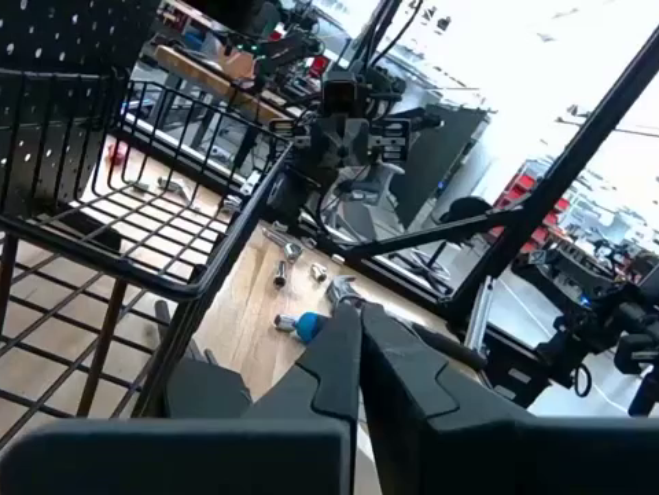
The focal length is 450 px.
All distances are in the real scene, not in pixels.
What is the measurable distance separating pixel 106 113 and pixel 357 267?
1.654 ft

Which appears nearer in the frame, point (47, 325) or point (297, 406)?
point (297, 406)

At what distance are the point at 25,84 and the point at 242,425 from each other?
0.325 m

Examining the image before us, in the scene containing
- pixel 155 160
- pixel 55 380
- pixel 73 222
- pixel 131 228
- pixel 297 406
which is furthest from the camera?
pixel 155 160

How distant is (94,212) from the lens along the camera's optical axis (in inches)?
18.05

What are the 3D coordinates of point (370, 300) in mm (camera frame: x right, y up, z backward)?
(63, -83, -703)

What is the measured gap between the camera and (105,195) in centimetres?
48.8

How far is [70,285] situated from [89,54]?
0.176m

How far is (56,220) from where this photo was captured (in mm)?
393

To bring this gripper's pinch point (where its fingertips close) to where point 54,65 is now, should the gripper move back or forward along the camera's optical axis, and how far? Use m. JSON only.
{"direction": "forward", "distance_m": 0.183}

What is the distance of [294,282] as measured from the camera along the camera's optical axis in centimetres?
59.1

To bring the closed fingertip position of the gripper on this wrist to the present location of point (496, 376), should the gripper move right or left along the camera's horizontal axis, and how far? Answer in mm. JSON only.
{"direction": "right", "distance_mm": 316}

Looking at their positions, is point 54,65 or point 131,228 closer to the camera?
point 54,65

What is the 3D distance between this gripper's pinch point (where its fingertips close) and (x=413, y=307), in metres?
0.708

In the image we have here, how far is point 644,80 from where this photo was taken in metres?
0.671

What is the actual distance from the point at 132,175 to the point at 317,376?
0.606m

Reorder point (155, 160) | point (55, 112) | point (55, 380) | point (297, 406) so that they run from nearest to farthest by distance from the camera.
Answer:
point (297, 406) → point (55, 380) → point (55, 112) → point (155, 160)

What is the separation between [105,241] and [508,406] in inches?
16.91

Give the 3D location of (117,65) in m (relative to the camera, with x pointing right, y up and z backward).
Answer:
(-0.180, 0.154, -0.372)

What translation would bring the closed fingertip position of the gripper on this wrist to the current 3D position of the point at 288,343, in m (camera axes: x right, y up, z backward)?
(-0.049, -0.077, -0.343)

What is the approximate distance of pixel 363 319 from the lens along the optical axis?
9.7 cm

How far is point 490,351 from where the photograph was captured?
0.858 m

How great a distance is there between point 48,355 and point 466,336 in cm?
64.8

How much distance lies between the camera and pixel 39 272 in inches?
13.16

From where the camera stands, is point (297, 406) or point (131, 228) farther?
point (131, 228)

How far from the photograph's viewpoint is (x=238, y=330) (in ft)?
1.385

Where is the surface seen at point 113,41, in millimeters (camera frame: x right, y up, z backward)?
(-172, 163, -348)
